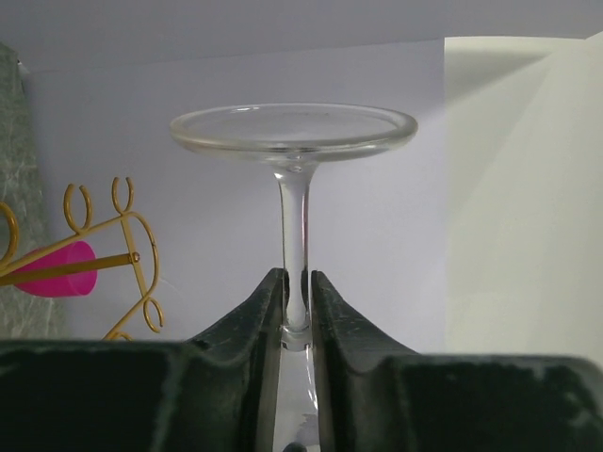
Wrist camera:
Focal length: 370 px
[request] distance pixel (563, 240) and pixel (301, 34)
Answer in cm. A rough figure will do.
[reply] 82 cm
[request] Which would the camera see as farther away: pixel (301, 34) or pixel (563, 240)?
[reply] pixel (563, 240)
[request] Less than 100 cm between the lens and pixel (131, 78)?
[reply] yes
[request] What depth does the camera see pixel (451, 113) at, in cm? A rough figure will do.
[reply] 87 cm
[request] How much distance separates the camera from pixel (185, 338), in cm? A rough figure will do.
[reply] 83 cm
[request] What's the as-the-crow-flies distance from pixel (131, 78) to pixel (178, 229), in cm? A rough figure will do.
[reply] 33 cm
